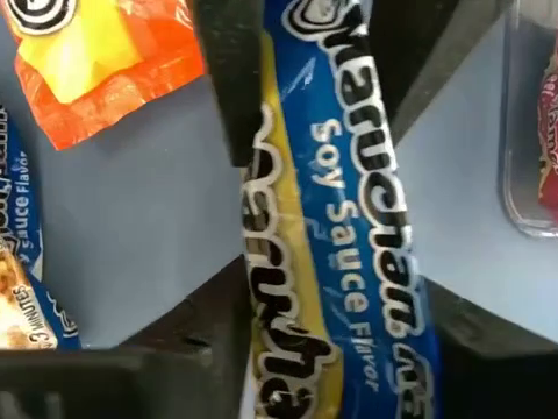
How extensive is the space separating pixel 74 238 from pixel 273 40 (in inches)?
4.91

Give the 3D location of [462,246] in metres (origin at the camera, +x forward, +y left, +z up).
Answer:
(0.185, -0.090, -0.018)

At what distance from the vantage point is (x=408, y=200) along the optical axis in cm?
17.9

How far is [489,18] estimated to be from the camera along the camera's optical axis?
0.068 m

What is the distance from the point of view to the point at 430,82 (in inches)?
2.97

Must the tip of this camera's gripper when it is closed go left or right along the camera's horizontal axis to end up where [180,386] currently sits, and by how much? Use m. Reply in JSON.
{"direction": "left", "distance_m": 0.024}

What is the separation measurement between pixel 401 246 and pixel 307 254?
0.054 feet

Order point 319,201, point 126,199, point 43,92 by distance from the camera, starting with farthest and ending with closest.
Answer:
point 126,199 > point 43,92 > point 319,201

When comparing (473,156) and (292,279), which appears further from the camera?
(473,156)

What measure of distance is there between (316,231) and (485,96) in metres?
0.162

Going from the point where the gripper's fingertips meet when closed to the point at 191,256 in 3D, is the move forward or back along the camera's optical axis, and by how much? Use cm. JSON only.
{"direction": "forward", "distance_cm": 5.2}

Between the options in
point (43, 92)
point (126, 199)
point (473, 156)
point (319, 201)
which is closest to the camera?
point (319, 201)

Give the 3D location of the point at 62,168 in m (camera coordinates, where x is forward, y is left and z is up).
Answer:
(0.151, 0.086, 0.016)

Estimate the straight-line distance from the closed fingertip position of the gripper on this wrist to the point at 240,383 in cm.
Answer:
3.9

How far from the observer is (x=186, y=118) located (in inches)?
6.28

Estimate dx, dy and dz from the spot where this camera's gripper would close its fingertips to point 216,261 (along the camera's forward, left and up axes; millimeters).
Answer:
(54, 38, -4)

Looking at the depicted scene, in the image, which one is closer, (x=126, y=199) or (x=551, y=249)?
(x=126, y=199)

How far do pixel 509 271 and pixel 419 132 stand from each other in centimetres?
8.5

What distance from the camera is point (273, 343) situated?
7.4 cm

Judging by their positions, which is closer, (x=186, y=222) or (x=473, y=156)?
(x=186, y=222)

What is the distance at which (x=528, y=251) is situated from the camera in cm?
19.2

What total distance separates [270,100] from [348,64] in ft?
0.049

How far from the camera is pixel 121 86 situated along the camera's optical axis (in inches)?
4.88

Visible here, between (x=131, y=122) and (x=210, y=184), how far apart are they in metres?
0.040

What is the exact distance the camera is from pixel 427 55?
0.071 meters

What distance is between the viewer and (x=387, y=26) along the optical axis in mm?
81

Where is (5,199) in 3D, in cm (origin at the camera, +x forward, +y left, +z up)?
(13.4, 9.7, 0.3)
